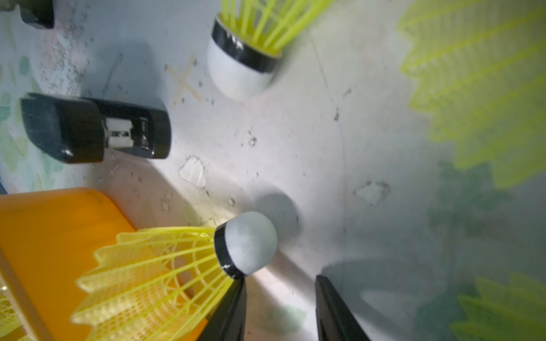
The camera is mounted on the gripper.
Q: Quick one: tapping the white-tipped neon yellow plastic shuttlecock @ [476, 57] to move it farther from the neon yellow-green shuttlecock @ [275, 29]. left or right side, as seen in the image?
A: Left
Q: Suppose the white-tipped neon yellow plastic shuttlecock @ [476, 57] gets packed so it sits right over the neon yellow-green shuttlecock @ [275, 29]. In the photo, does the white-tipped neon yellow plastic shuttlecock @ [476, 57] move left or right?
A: Left
